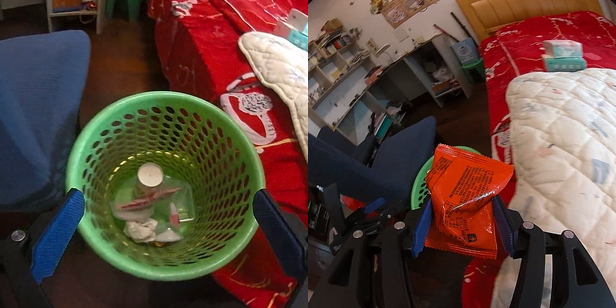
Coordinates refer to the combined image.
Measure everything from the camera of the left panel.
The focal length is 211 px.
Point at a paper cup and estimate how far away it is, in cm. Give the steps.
Pixel: (149, 176)
Endpoints: (149, 162), (149, 194)
Apparent span = 194 - 162 = 32 px
Real span ≈ 6.6 cm
Depth = focal length * real span / apparent span = 211 * 6.6 / 32 = 43.5 cm
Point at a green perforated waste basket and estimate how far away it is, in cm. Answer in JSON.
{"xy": [167, 116], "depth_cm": 37.1}
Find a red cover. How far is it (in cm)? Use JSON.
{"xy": [219, 23], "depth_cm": 56.5}
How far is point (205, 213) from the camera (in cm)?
41.1
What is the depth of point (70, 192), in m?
0.102
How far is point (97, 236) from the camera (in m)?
0.210
